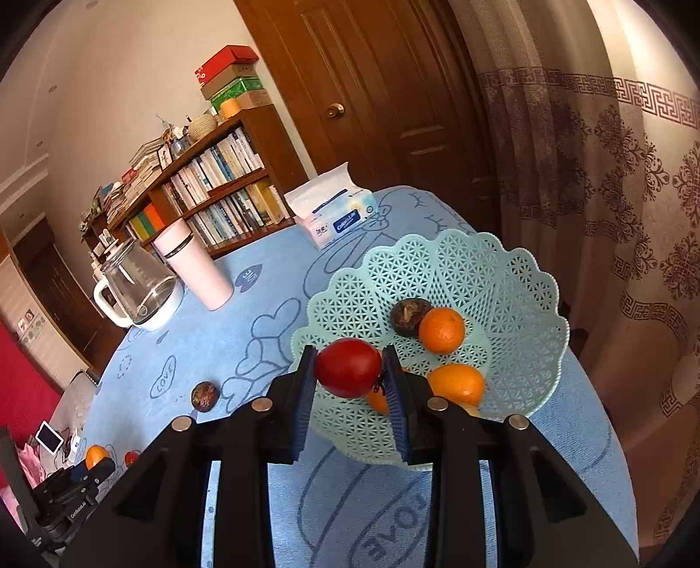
Q: Is the spot at 456,361 set back farther from the camera than the spot at 385,465? (yes/no)
A: yes
Q: Which is closest to the camera between the spot at 422,121 and the spot at 129,233?
A: spot at 422,121
Q: Order the spot at 411,163 and the spot at 555,439 by distance to the camera: which is closest?
A: spot at 555,439
Q: Given 40 cm, is the spot at 486,383 nearer the camera than that? (yes/no)
A: yes
Q: I'd like to know the distance between the spot at 486,383 and the spot at 385,465. (Unit: centimetres)
A: 9.7
